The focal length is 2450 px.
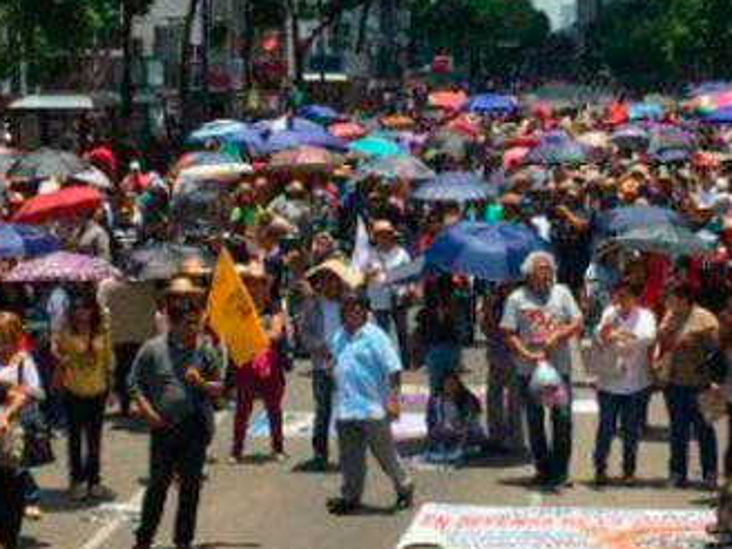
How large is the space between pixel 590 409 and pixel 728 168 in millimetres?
24244

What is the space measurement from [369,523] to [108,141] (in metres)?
39.9

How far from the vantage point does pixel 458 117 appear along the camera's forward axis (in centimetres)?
7019

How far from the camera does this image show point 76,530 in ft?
56.0

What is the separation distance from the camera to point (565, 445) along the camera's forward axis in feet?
60.2

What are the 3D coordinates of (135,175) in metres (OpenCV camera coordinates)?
(-3.56, -1.53, 37.79)

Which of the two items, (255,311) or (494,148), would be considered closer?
(255,311)

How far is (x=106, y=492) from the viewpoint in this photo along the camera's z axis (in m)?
18.5

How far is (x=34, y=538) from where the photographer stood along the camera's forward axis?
1670cm

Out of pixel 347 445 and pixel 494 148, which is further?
pixel 494 148

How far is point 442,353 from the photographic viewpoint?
1978cm

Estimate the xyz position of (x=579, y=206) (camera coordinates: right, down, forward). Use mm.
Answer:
(2704, -863, 31056)

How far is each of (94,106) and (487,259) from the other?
38.4 m

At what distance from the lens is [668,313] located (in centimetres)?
1829

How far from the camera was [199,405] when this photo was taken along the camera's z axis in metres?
15.7

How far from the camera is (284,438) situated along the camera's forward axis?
21.5 m

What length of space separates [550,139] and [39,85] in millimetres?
19968

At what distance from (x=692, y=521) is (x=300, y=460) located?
4.35m

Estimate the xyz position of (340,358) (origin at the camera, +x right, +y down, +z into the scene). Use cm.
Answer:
(-18, 59, 1716)

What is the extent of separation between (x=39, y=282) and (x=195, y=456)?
5502mm
